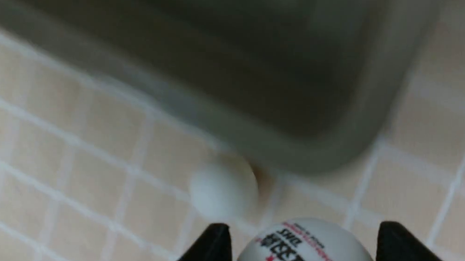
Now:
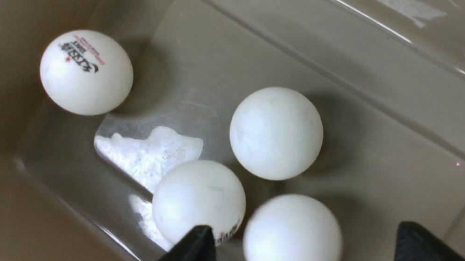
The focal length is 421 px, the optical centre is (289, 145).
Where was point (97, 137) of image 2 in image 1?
out of view
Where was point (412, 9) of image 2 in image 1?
out of view
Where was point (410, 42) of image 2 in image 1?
out of view
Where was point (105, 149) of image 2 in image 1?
out of view
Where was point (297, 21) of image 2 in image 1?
out of view
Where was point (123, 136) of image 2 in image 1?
out of view
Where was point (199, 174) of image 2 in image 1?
out of view
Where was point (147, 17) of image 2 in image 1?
out of view
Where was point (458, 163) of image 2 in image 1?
out of view
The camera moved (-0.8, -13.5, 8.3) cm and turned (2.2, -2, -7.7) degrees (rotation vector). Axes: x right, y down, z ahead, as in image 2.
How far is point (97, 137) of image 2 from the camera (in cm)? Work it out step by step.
Same point in image 1: out of view, so can't triangulate
Depth ~ 21.7 cm
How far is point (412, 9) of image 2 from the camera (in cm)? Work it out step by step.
Same point in image 1: out of view, so can't triangulate
Depth ~ 18.4 cm
